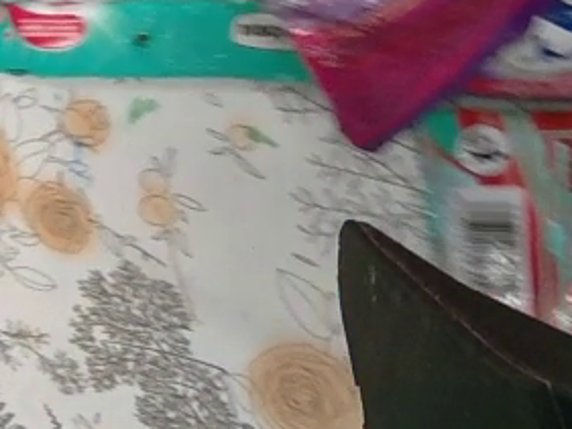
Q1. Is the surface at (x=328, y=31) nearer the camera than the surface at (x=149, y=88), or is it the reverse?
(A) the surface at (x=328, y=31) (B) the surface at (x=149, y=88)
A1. (A) the surface at (x=328, y=31)

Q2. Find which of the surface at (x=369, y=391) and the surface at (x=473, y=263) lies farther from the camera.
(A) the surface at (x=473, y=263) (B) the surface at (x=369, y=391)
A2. (A) the surface at (x=473, y=263)

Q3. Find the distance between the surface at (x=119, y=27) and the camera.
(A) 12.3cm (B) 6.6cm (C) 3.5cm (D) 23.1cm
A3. (D) 23.1cm

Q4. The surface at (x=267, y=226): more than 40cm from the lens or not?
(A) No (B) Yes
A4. (A) No

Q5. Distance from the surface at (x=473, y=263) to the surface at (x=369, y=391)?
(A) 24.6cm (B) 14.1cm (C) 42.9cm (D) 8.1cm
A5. (D) 8.1cm

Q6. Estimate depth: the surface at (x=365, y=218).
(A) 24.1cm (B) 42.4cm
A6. (A) 24.1cm

